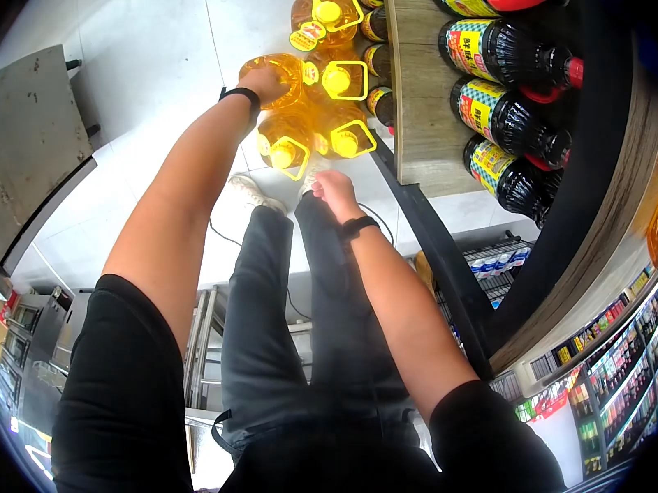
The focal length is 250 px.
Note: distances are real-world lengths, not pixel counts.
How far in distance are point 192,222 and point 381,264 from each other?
0.270m

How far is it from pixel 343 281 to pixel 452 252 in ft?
0.683

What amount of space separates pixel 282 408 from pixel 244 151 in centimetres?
85.9

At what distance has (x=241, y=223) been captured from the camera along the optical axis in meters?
0.993

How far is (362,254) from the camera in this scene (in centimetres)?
40.1

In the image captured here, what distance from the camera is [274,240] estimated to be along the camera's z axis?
30.57 inches

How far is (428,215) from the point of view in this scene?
401mm

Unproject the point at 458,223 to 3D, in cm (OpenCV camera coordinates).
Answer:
(68.4, -11.2, 120.2)

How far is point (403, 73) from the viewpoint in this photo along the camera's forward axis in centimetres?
31.9

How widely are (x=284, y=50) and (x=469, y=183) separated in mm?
697

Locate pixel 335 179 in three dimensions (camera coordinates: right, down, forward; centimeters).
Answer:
(1.3, -12.8, 47.3)

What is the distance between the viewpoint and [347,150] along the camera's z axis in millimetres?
550

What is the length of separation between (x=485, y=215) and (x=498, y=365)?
1.311 m

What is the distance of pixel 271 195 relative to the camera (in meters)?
1.046

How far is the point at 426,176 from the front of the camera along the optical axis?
0.460 m

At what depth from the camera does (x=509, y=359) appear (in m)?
0.177

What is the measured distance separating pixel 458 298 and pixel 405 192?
0.801 feet

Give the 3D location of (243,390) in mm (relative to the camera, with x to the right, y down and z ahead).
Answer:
(-160, 275, 400)
